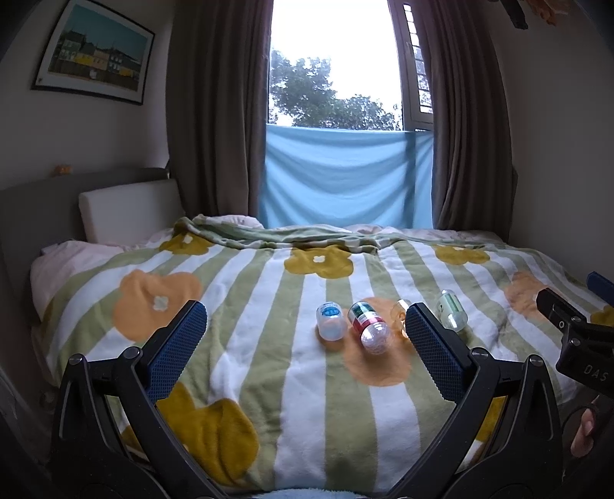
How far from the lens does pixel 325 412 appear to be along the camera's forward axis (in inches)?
11.20

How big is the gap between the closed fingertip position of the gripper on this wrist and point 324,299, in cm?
50.9

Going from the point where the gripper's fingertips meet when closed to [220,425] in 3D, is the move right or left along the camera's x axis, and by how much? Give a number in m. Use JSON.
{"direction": "left", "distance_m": 0.127}

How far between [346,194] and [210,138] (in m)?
0.847

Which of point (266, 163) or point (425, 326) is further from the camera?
point (266, 163)

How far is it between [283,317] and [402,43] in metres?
1.727

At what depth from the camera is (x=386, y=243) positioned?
93.0cm

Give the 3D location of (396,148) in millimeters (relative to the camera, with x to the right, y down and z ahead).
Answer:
(545, -529, 1299)

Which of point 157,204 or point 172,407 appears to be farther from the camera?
point 157,204

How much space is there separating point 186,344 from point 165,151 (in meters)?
1.509

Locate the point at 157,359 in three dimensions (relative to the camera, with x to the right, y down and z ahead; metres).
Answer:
(-0.054, 0.045, 0.064)

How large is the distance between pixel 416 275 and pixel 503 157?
3.628 ft

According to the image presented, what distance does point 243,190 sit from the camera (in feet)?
3.965

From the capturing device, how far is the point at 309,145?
1326 mm

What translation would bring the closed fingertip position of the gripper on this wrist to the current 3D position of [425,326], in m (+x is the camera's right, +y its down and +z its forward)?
(0.051, 0.005, -0.043)

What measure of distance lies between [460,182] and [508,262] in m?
0.648

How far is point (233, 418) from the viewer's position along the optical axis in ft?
0.856

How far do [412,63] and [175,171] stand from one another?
1634 millimetres

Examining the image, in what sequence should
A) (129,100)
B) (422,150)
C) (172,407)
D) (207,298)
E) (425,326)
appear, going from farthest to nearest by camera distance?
(422,150) > (129,100) > (207,298) > (172,407) > (425,326)

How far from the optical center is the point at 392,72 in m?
1.203

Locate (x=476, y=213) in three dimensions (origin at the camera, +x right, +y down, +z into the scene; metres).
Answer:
(1.037, -0.132, 1.180)

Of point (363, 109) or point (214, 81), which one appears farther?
point (363, 109)

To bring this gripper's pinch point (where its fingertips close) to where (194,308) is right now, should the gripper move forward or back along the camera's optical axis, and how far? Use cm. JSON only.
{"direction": "back", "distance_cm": 3.3}

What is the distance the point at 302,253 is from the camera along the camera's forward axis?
89.6 cm

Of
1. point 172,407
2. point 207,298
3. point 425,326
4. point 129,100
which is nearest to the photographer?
point 425,326

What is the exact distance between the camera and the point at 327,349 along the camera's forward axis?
0.432m

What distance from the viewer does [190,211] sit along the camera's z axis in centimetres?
124.2
